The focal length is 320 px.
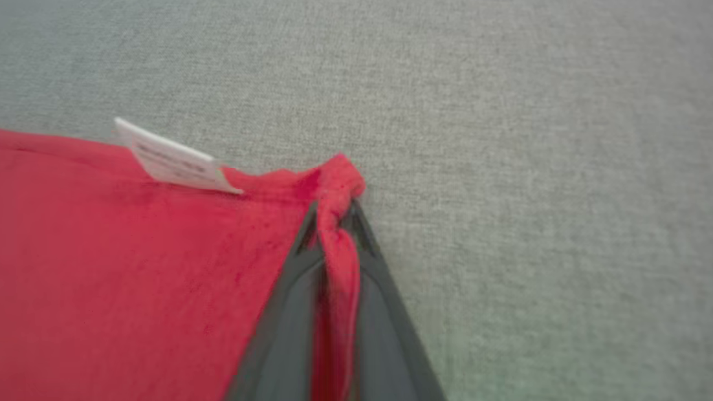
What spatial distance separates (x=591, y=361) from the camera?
0.08m

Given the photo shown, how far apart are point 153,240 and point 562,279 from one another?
0.384ft

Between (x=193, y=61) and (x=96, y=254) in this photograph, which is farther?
(x=193, y=61)

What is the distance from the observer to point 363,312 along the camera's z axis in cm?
6.5

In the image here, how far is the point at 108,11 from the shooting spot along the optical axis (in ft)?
0.50

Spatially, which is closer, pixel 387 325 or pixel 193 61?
pixel 387 325

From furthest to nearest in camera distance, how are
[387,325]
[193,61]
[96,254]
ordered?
1. [193,61]
2. [96,254]
3. [387,325]

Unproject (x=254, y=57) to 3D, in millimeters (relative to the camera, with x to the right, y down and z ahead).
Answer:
(-43, -60, 129)

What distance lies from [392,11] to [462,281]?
0.396 ft

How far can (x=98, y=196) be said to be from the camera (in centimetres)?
9.6

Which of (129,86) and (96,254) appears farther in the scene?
(129,86)

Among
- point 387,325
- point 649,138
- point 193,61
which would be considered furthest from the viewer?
point 193,61

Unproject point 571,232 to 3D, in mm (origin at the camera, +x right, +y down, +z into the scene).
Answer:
(63, 9, 96)

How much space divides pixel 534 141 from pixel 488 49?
47 millimetres

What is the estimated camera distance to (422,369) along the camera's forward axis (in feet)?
0.18

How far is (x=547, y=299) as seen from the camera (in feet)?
0.29

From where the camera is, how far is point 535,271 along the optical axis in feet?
0.30

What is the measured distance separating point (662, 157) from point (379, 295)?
0.359ft

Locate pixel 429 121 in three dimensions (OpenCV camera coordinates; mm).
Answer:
(26, -28, 113)

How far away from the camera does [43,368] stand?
7.5 cm

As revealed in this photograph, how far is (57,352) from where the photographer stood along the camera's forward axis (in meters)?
0.08

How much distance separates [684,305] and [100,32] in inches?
9.87

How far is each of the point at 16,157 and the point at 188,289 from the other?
9.0 cm
